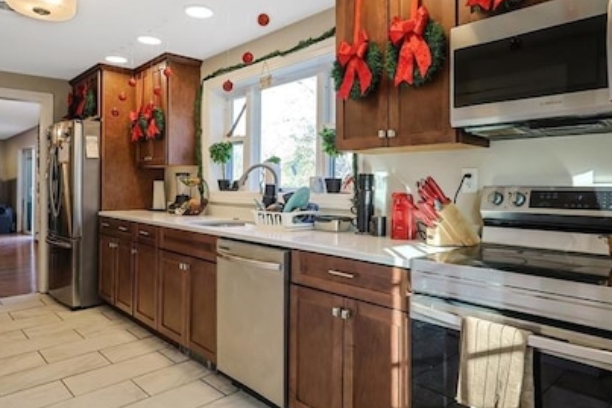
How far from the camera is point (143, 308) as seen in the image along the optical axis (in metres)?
3.34

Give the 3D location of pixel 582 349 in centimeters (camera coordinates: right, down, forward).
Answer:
(71, 38, 114)

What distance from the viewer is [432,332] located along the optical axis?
148 cm

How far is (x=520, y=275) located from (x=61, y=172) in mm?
4079

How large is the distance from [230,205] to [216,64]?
126cm

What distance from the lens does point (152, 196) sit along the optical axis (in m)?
4.53

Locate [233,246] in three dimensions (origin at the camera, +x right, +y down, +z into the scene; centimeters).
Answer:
(-38, 22, 236)

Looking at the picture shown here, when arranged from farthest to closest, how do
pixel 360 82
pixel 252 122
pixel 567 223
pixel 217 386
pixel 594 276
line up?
pixel 252 122 > pixel 217 386 > pixel 360 82 > pixel 567 223 > pixel 594 276

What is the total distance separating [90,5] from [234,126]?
1393 millimetres

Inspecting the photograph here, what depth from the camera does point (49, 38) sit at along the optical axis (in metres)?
3.46

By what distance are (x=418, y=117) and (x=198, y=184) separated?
7.63 feet

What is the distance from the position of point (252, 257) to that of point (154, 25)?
1.98m

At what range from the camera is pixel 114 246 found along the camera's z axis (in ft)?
12.4

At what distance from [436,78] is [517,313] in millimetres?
1035

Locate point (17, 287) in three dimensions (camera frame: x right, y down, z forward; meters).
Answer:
(-3.19, 0.92, 4.98)

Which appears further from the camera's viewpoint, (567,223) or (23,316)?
(23,316)

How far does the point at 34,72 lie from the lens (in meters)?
4.49

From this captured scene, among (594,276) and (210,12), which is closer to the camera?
(594,276)

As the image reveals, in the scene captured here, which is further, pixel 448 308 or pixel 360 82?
pixel 360 82

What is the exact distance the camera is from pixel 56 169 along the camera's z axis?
4198 mm

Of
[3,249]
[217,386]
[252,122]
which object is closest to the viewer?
[217,386]

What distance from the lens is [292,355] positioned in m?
2.06

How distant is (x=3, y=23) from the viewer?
315 centimetres
